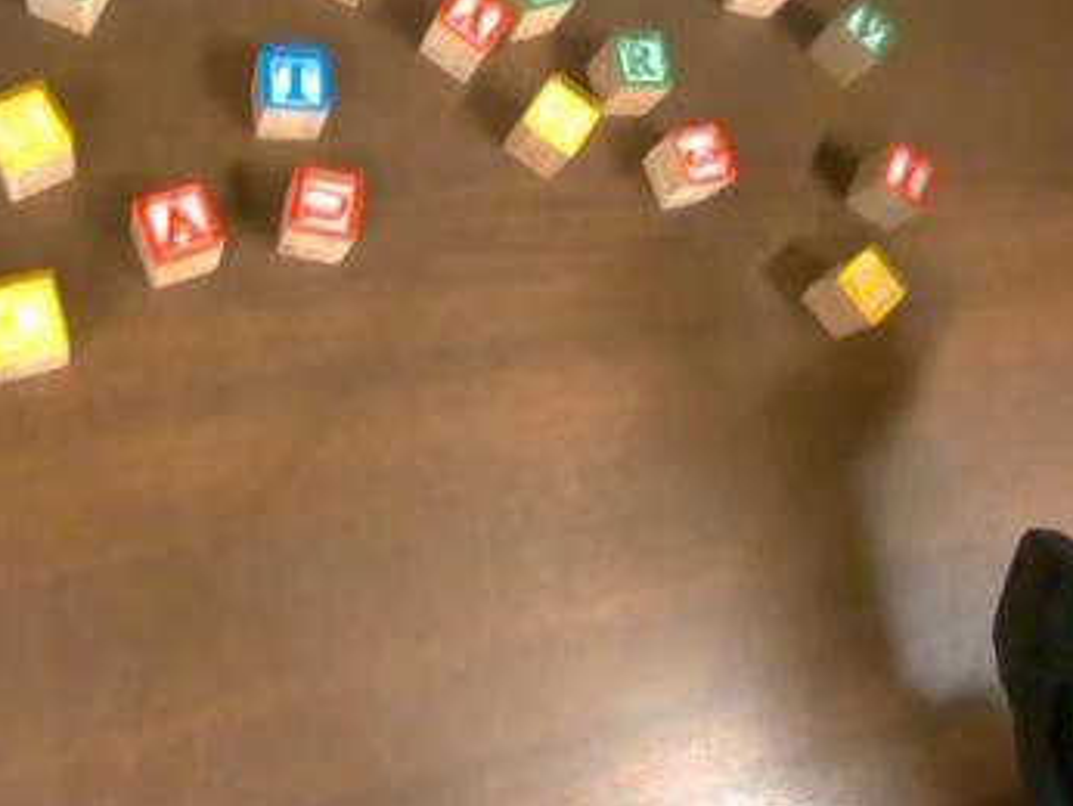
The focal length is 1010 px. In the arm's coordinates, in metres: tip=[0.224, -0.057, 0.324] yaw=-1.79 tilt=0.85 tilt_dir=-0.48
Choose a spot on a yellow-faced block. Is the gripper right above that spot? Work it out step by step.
Yellow-faced block: pixel (17, 302)
Spot straight below the gripper: (194, 626)
Offset right in the picture ≈ -0.080 m
Offset up in the picture ≈ 0.116 m
Picture right, in the arm's axes = (cos(yaw), sin(yaw)) = (cos(-1.79), sin(-1.79)) = (-0.217, -0.976)
Picture up, in the arm's axes = (-sin(yaw), cos(yaw)) = (0.976, -0.217)
Move = offset right × picture right + offset up × picture up = -0.080 × (-0.217, -0.976) + 0.116 × (0.976, -0.217) = (0.131, 0.053) m
Target = tip + move = (0.224, -0.057) + (0.131, 0.053) = (0.355, -0.004) m
Length of the move = √(0.131² + 0.053²) = 0.141 m
Lined up (within 0.02 m)? 0.141 ≥ 0.02, so no
